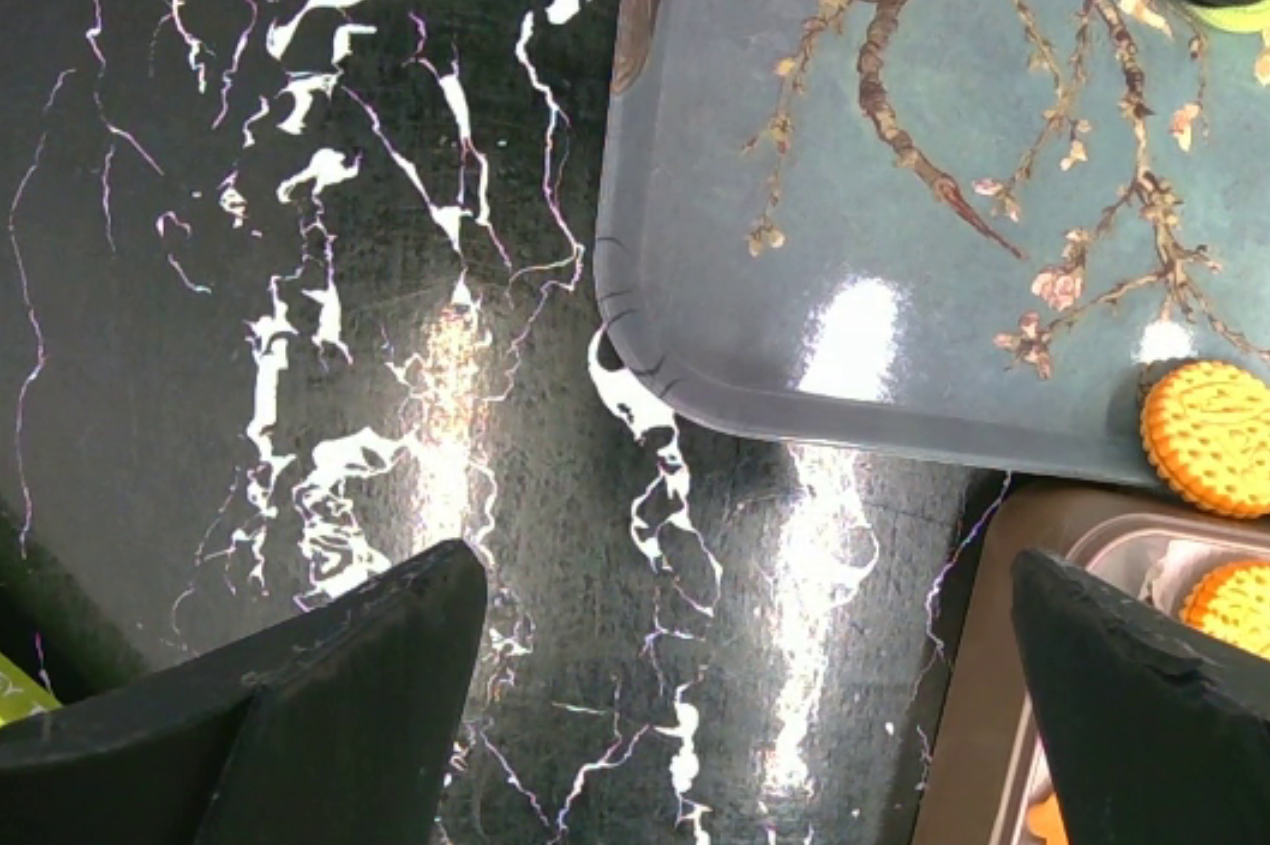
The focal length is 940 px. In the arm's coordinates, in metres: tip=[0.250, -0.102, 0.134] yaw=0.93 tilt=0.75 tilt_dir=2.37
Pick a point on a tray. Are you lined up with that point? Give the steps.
Tray: at (935, 90)
Going straight down, the gripper lands at: (704, 457)
Error right in the picture ~ 0.063 m
Error up in the picture ~ 0.103 m
Picture right, in the arm's axes = (cos(yaw), sin(yaw)) = (cos(0.93), sin(0.93)) = (0.598, 0.802)
Picture up, in the arm's axes = (-sin(yaw), cos(yaw)) = (-0.802, 0.598)
Move = error right * picture right + error up * picture up = 0.063 * (0.598, 0.802) + 0.103 * (-0.802, 0.598) = (-0.045, 0.112) m
Goal = tip + move = (0.250, -0.102) + (-0.045, 0.112) = (0.205, 0.010) m
Distance to move = sqrt((-0.045)**2 + 0.112**2) = 0.121 m
Lined up (within 0.02 m)? 0.121 >= 0.02, so no
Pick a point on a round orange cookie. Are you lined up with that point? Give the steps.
Round orange cookie: at (1223, 438)
Going straight down, the gripper lands at: (704, 457)
Error right in the picture ~ 0.143 m
Error up in the picture ~ 0.009 m
Picture right, in the arm's axes = (cos(yaw), sin(yaw)) = (cos(0.93), sin(0.93)) = (0.598, 0.802)
Picture up, in the arm's axes = (-sin(yaw), cos(yaw)) = (-0.802, 0.598)
Move = error right * picture right + error up * picture up = 0.143 * (0.598, 0.802) + 0.009 * (-0.802, 0.598) = (0.078, 0.120) m
Goal = tip + move = (0.250, -0.102) + (0.078, 0.120) = (0.328, 0.018) m
Distance to move = sqrt(0.078**2 + 0.120**2) = 0.143 m
Lined up (within 0.02 m)? 0.143 >= 0.02, so no
